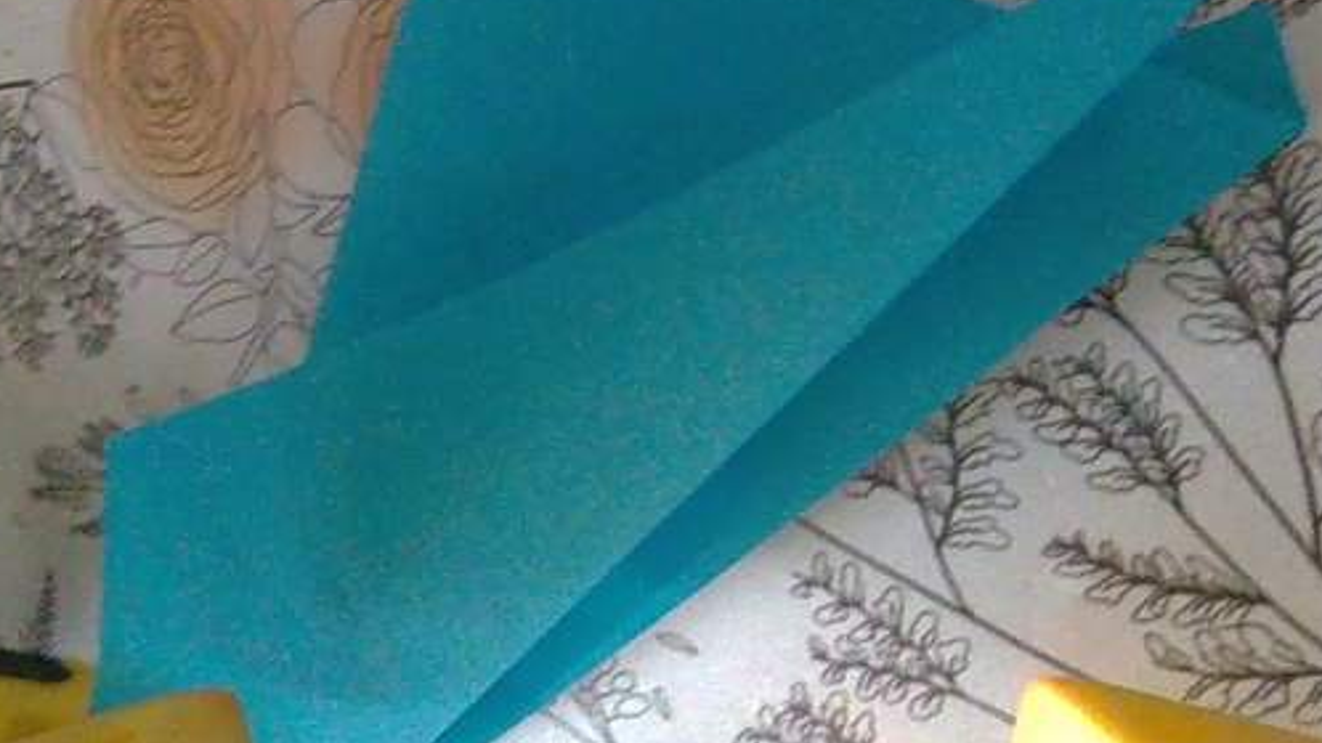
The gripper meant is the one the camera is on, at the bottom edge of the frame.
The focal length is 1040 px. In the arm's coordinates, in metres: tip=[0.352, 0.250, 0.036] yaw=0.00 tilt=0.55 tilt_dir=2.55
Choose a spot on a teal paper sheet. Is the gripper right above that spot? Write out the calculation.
Teal paper sheet: pixel (723, 195)
Going straight down, the gripper lands at: (726, 638)
Offset right in the image ≈ 0.004 m
Offset up in the image ≈ 0.048 m
Image right, in the arm's axes = (cos(yaw), sin(yaw)) = (cos(0.00), sin(0.00)) = (1.000, 0.000)
Image up, in the arm's axes = (-sin(yaw), cos(yaw)) = (0.000, 1.000)
Move = offset right × image right + offset up × image up = 0.004 × (1.000, 0.000) + 0.048 × (0.000, 1.000) = (0.004, 0.048) m
New position = tip + move = (0.352, 0.250) + (0.004, 0.048) = (0.356, 0.298) m
Distance to move = √(0.004² + 0.048²) = 0.048 m
Lined up (within 0.02 m)? 0.048 ≥ 0.02, so no
